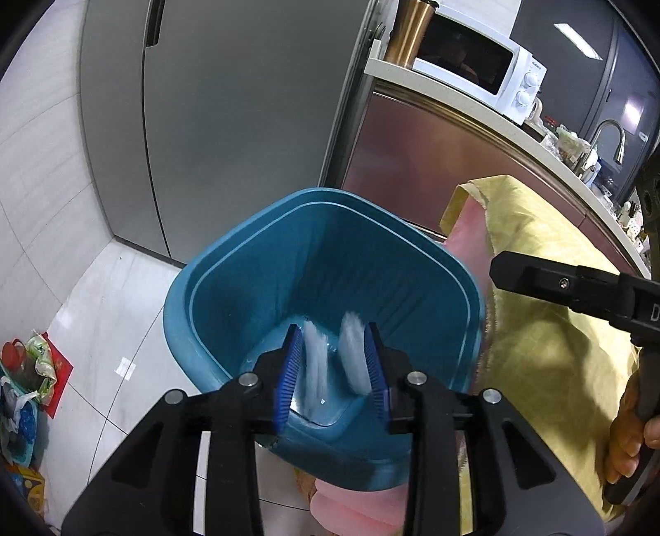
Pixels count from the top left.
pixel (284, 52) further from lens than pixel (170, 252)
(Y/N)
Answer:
N
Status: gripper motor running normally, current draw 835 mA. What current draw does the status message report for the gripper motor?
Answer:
835 mA
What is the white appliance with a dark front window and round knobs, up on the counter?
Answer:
A microwave oven
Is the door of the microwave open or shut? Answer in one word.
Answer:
Shut
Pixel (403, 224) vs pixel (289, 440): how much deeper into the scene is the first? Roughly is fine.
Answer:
0.12 m
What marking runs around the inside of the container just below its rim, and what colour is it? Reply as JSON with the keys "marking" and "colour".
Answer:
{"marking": "line", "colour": "light blue"}
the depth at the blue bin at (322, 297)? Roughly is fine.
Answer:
0.32 m
